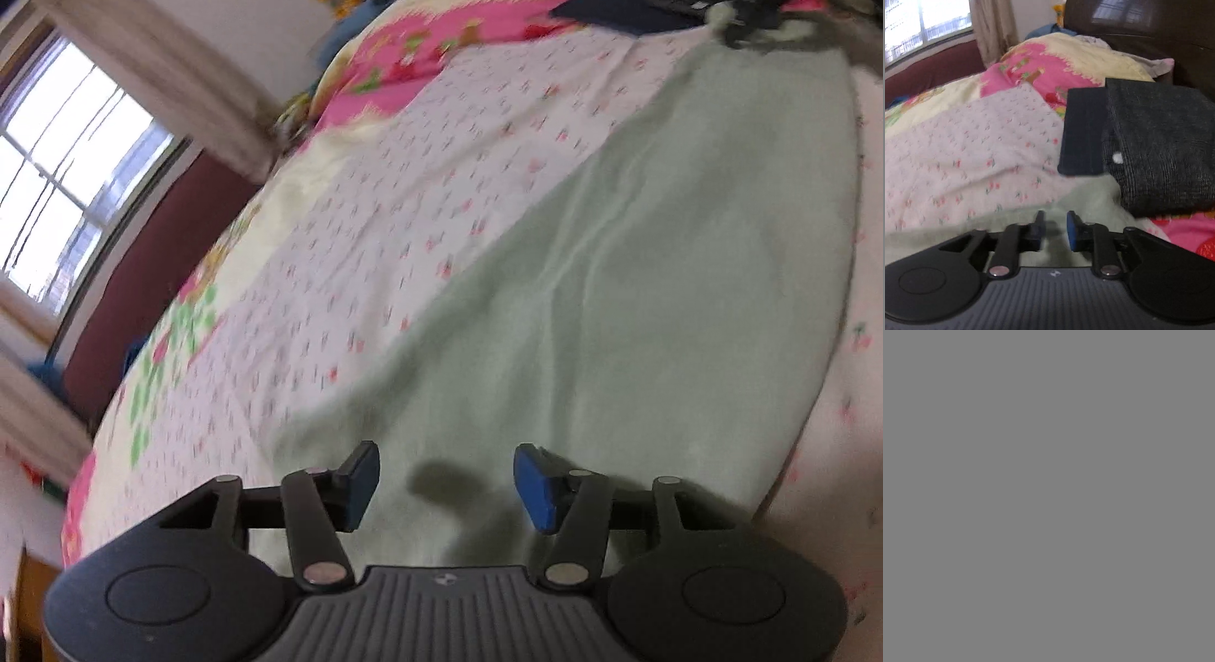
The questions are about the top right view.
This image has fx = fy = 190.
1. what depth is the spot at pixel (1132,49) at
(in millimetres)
546
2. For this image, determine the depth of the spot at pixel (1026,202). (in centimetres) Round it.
19
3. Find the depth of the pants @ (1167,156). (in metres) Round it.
0.15
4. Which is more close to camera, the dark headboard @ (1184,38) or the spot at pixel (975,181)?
spot at pixel (975,181)
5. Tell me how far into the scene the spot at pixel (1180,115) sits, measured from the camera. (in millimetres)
191
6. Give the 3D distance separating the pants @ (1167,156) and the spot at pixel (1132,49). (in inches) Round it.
24
